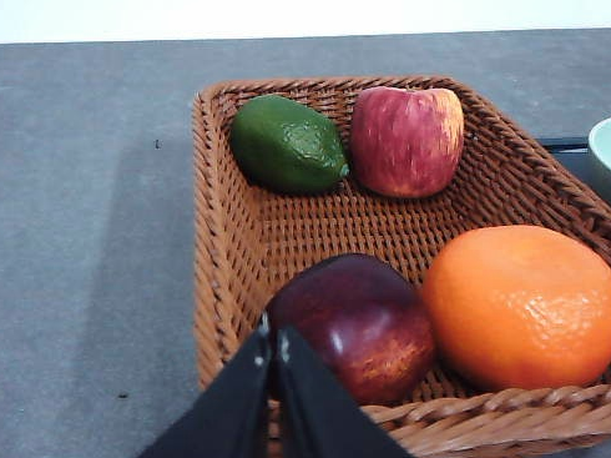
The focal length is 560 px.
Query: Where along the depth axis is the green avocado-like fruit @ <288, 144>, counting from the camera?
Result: ~344 mm
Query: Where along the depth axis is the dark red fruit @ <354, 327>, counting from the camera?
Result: ~196 mm
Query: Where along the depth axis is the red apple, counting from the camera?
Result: ~330 mm
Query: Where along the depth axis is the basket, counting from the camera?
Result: ~217 mm
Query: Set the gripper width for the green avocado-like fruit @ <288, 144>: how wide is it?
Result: ~82 mm
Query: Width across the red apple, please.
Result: ~68 mm
